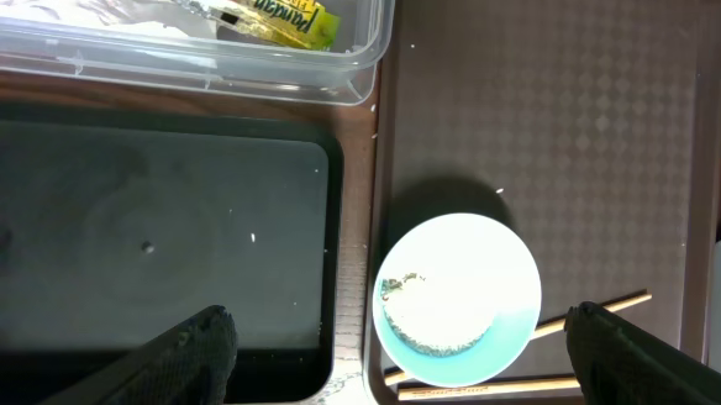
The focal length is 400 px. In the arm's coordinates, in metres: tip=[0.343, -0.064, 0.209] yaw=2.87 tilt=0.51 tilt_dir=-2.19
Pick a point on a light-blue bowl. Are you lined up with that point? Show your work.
Light-blue bowl: pixel (462, 242)
Going straight down, the gripper lands at: (343, 231)
Gap right in the image ≈ 0.088 m
Gap up in the image ≈ -0.008 m
Image right, in the arm's axes = (cos(yaw), sin(yaw)) = (cos(2.87), sin(2.87)) = (-0.963, 0.268)
Image up, in the arm's axes = (-sin(yaw), cos(yaw)) = (-0.268, -0.963)
Move = gap right * image right + gap up * image up = 0.088 * (-0.963, 0.268) + (-0.008) * (-0.268, -0.963) = (-0.083, 0.031) m
New position = tip + move = (0.343, -0.064) + (-0.083, 0.031) = (0.260, -0.033) m
Distance to move = sqrt((-0.083)^2 + 0.031^2) = 0.089 m
Lined up (within 0.02 m)? 0.089 >= 0.02, so no
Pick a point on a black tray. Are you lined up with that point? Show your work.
Black tray: pixel (121, 180)
Going straight down, the gripper lands at: (343, 231)
Gap right in the image ≈ -0.157 m
Gap up in the image ≈ 0.036 m
Image right, in the arm's axes = (cos(yaw), sin(yaw)) = (cos(2.87), sin(2.87)) = (-0.963, 0.268)
Image up, in the arm's axes = (-sin(yaw), cos(yaw)) = (-0.268, -0.963)
Move = gap right * image right + gap up * image up = -0.157 * (-0.963, 0.268) + 0.036 * (-0.268, -0.963) = (0.142, -0.077) m
New position = tip + move = (0.343, -0.064) + (0.142, -0.077) = (0.485, -0.141) m
Distance to move = sqrt(0.142^2 + (-0.077)^2) = 0.162 m
Lined up (within 0.02 m)? 0.162 >= 0.02, so no
